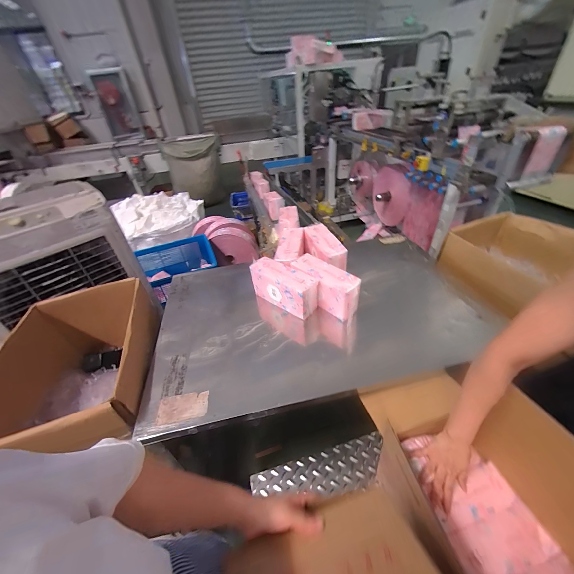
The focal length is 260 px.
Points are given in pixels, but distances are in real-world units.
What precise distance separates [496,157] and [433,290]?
748mm

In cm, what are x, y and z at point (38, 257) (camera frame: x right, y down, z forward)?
(-87.4, -10.5, 92.4)

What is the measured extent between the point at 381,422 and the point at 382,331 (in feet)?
1.731

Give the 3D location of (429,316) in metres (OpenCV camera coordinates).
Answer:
(0.542, 0.111, 1.000)

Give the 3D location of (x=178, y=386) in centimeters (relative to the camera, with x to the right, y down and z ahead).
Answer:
(-29.8, 27.3, 72.2)

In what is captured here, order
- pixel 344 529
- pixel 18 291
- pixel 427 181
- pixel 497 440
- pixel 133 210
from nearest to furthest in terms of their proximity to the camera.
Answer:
pixel 344 529 < pixel 497 440 < pixel 18 291 < pixel 427 181 < pixel 133 210

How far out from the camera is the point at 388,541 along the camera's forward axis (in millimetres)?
360

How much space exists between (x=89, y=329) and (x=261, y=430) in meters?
0.912

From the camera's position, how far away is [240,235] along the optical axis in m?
2.132

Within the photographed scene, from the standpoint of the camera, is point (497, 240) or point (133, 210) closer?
point (497, 240)

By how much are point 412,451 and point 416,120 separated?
179.7 centimetres

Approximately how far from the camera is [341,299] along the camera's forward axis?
83.2 cm

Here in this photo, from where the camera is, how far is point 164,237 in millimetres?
2156

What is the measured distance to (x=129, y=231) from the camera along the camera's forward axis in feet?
7.194

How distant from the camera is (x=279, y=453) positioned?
1.269 meters

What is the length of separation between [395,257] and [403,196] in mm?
1015

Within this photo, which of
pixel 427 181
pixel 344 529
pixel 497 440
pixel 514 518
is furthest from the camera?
pixel 427 181

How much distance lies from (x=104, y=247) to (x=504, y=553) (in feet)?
4.785

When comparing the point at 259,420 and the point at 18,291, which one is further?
the point at 259,420

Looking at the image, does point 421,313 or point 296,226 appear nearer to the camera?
point 421,313

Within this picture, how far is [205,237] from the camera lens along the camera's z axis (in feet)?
6.773

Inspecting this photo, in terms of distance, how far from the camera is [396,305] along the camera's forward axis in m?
1.131

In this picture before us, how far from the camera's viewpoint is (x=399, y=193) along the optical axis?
2009 mm
